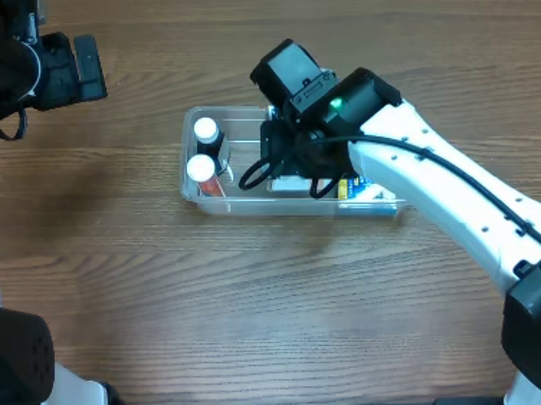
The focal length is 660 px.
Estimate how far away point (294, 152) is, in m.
0.724
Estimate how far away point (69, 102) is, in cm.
65.6
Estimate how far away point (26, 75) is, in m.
0.597
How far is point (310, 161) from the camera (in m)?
0.693
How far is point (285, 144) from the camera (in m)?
0.739
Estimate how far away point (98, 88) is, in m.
0.658
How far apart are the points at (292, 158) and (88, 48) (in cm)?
24.7
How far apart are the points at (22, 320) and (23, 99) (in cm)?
25.2
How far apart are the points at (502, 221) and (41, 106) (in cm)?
44.3
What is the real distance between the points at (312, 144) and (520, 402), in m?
0.333
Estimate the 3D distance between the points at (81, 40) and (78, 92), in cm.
6.1
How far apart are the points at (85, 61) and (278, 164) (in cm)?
23.2
